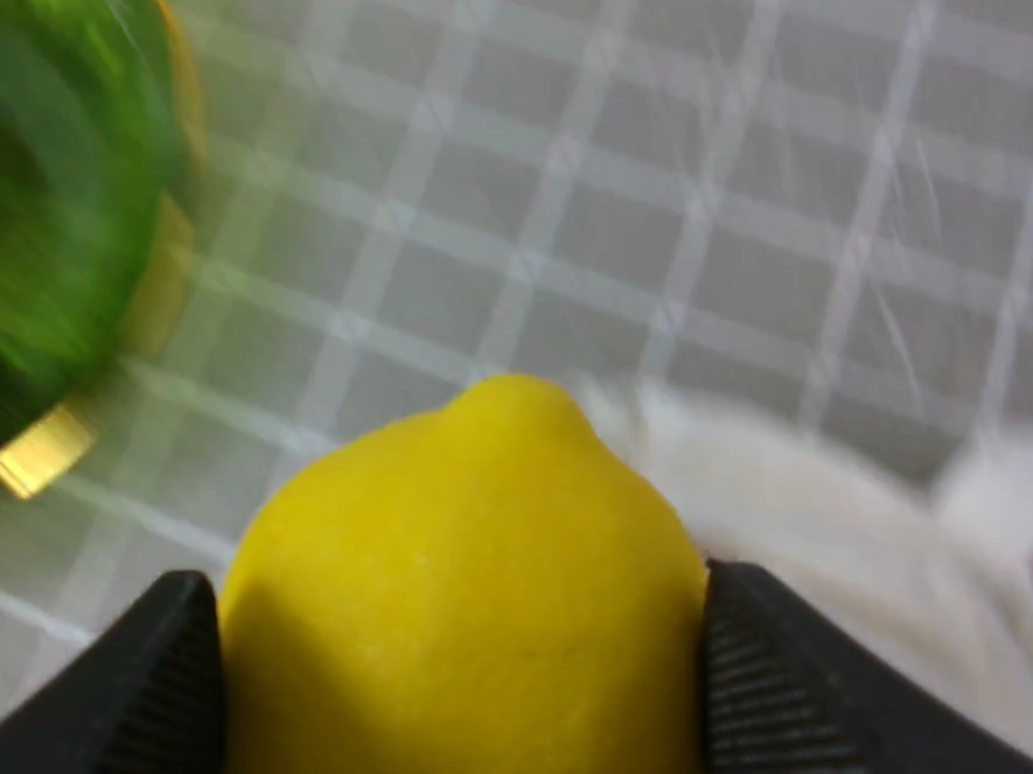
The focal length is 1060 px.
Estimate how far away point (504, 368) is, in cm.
33.7
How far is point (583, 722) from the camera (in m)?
0.098
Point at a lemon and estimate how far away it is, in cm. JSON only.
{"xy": [461, 600], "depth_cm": 9.9}
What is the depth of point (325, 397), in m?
0.340
